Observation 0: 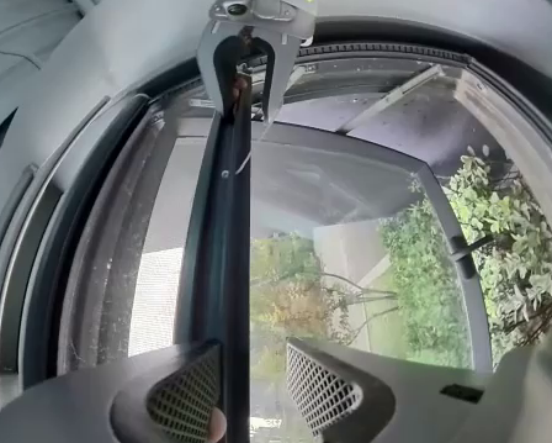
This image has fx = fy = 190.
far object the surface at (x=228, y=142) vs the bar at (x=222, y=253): surface at (x=228, y=142)
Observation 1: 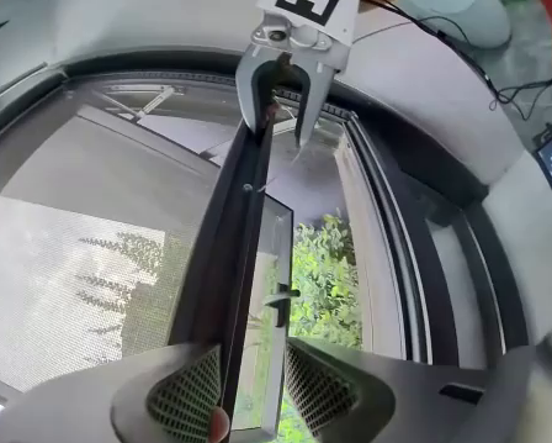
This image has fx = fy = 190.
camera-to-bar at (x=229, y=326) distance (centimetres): 10
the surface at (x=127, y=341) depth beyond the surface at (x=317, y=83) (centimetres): 5
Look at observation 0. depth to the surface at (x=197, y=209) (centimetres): 14
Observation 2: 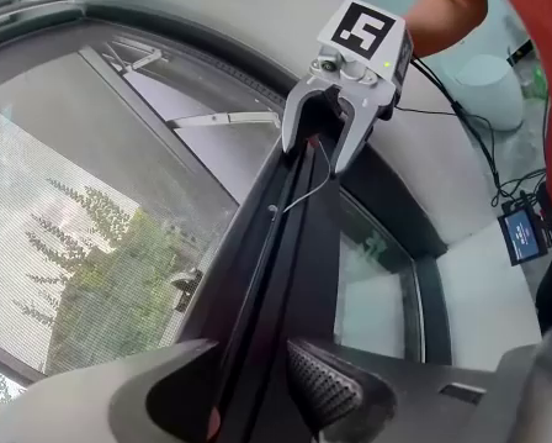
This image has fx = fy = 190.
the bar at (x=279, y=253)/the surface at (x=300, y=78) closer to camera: bar at (x=279, y=253)
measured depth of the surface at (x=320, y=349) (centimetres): 7
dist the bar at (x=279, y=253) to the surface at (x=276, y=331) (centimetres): 6
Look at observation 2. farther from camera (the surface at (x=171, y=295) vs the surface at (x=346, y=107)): surface at (x=171, y=295)
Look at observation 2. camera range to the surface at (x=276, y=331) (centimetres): 11
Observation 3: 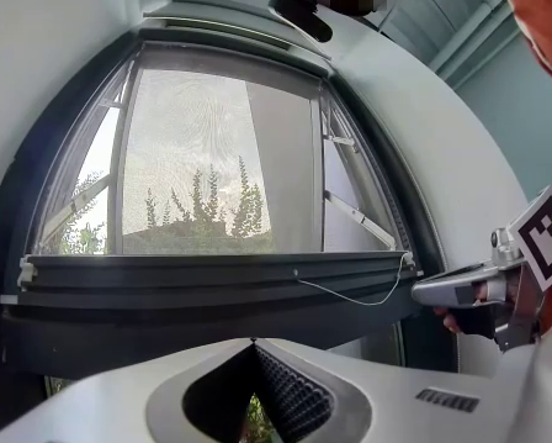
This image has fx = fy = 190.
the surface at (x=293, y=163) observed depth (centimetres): 68
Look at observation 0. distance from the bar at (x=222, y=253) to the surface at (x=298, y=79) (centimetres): 43
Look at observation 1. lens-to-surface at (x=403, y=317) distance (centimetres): 16
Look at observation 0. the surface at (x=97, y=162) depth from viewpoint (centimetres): 21
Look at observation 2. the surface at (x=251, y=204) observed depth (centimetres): 17
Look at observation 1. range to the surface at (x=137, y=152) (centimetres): 43
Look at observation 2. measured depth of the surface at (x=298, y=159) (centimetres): 26
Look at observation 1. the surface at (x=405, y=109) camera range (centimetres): 41
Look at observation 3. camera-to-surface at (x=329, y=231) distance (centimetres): 67
